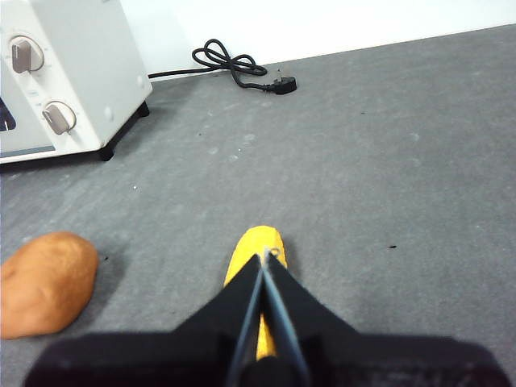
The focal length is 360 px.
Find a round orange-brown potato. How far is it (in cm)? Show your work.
Pixel: (49, 276)
Edge pixels: (48, 333), (50, 233)
Apparent size = sqrt((50 - 48)^2 + (333 - 233)^2) = 100 px
Physical size: about 7.5 cm
Distance = focal length * physical size / apparent size = 360 * 7.5 / 100 = 27.0 cm
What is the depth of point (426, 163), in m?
0.361
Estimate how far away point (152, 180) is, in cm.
43.3
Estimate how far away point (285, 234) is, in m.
0.316
